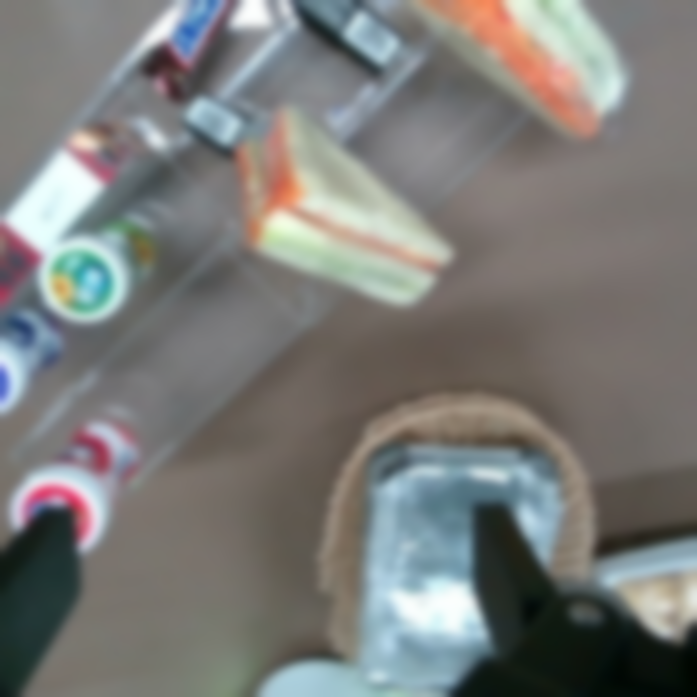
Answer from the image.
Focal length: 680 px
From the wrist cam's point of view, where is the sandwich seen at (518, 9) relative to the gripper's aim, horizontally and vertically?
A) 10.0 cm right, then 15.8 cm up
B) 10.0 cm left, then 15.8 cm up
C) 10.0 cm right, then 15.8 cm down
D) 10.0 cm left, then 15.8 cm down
A

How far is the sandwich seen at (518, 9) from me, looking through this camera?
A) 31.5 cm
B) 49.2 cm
A

